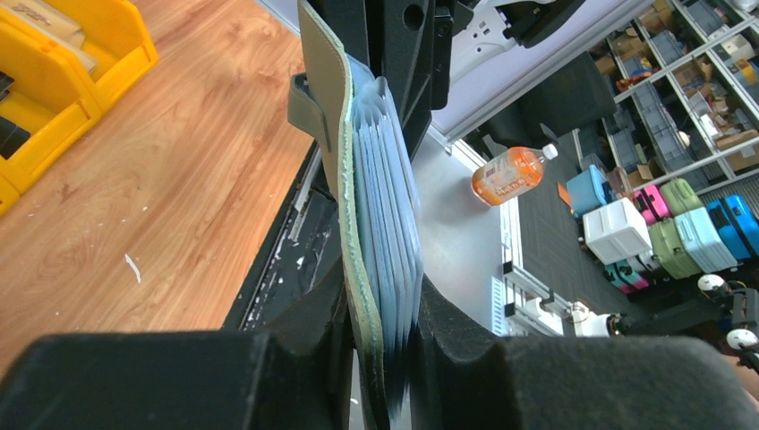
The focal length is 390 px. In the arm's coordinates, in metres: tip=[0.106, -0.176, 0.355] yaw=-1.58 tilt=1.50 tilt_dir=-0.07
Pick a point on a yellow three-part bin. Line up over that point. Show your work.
Yellow three-part bin: at (56, 103)
Spot straight below the gripper: (166, 393)
Gap right in the image ≈ -0.195 m
Gap up in the image ≈ 0.252 m
Image right, in the arm's axes = (cos(yaw), sin(yaw)) = (cos(-1.58), sin(-1.58)) = (-0.009, -1.000)
Image up, in the arm's axes = (-sin(yaw), cos(yaw)) = (1.000, -0.009)
Move = gap right × image right + gap up × image up = -0.195 × (-0.009, -1.000) + 0.252 × (1.000, -0.009) = (0.254, 0.193) m
New position = tip + move = (0.106, -0.176) + (0.254, 0.193) = (0.360, 0.017) m
Length of the move = √(0.254² + 0.193²) = 0.319 m
Lined up to begin with (within 0.02 m)? 0.319 ≥ 0.02, so no
